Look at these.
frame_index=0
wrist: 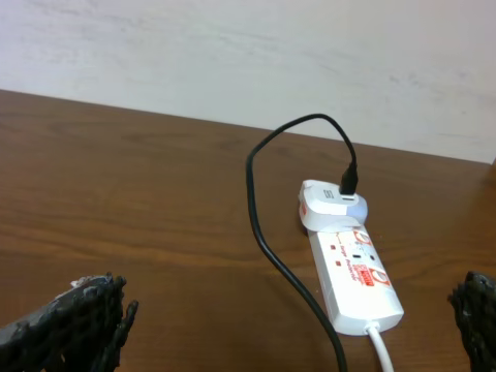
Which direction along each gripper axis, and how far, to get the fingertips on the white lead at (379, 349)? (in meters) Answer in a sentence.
For the tool tip to get to the white lead at (379, 349), move it 0.071 m to the right, 0.142 m down and 0.102 m forward.
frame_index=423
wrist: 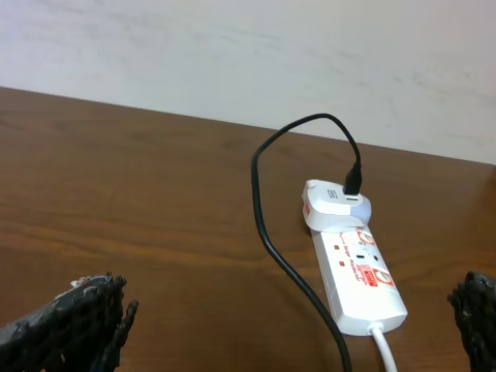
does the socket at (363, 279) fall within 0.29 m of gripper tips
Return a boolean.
true
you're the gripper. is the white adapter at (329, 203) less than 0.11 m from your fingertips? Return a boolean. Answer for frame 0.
false
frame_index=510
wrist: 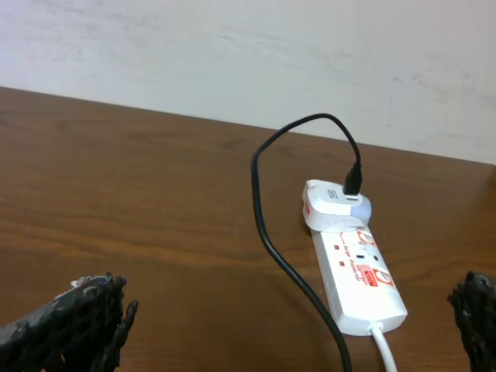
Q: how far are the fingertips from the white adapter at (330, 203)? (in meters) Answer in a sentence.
The gap between the jaw tips and the white adapter at (330, 203) is about 0.260 m.
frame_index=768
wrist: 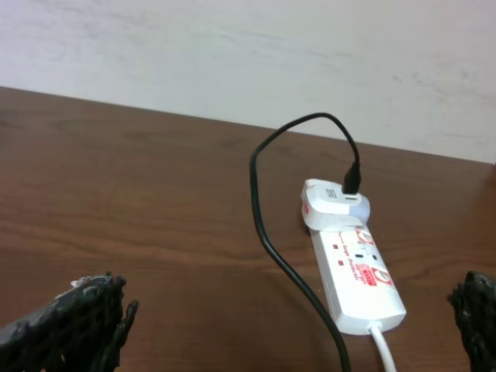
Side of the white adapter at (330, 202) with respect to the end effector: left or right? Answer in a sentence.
The side of the gripper that the white adapter at (330, 202) is on is the right.
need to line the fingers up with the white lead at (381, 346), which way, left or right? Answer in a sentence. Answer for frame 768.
The side of the gripper that the white lead at (381, 346) is on is the right.
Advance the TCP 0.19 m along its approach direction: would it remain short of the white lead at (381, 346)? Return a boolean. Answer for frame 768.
false
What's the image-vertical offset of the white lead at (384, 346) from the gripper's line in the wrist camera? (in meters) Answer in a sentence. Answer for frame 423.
According to the wrist camera, the white lead at (384, 346) sits relative to the claw's center line at 0.141 m down.
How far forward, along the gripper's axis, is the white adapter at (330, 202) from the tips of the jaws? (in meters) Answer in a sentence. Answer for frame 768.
The axial distance from the jaws to the white adapter at (330, 202) is 0.240 m.
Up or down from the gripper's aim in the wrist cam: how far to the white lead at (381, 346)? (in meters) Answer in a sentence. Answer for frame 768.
To bring the jaws onto the white lead at (381, 346) vertically in the wrist view, the gripper should travel 0.141 m down.
